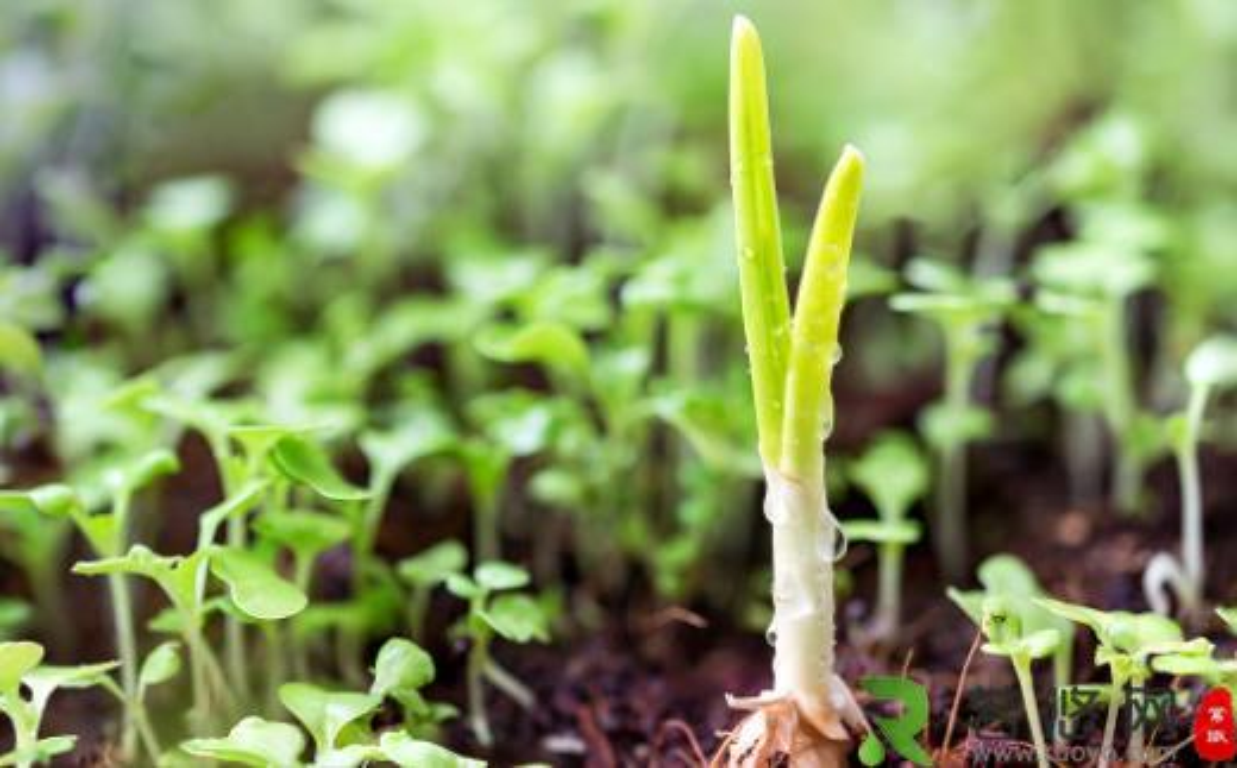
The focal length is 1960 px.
What's nearer the camera in this picture, the small green leaf at (536, 345) or the green sprout at (795, 395)? Tell me briefly.
Closer: the green sprout

Please estimate how far the small green leaf at (536, 345) lies from the surface at (807, 464). Roughly is fine. Tell me briefly.
Roughly 0.07 m.

How far away from the viewer does the thin stem at (955, 462) sit? Roughly is fine. Tell me briefly.
Roughly 0.37 m from the viewpoint.

How much depth separates the surface at (807, 464) from the surface at (32, 15)? Roughly is fine. Answer in a sentence.
It's 0.18 m farther away.

What's the camera depth reading for the surface at (788, 364)? Roughly is fine. Answer in a sentence.
The camera is 0.27 m from the surface at (788, 364).

depth of the surface at (1005, 136)
Roughly is fine. Answer in a sentence.
The surface at (1005, 136) sits about 0.46 m away.

Distance between the green sprout at (795, 395) and the thin stem at (955, 462) please
Roughly is fine. Tell me briefly.
Estimated: 0.11 m.

